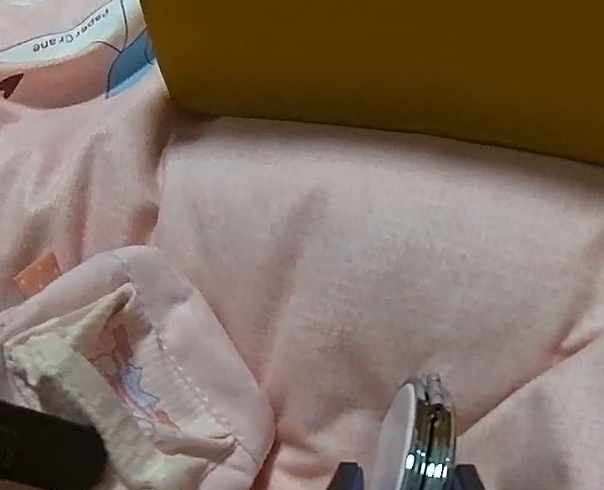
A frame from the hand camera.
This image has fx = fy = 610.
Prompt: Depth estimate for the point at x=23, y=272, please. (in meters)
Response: 0.226 meters

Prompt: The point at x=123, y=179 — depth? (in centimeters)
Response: 23.9 centimeters

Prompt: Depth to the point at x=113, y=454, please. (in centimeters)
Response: 15.6 centimeters

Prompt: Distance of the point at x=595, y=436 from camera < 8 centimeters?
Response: no

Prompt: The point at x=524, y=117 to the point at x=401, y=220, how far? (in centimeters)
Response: 5.6 centimeters

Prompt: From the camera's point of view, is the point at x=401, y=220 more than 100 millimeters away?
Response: yes

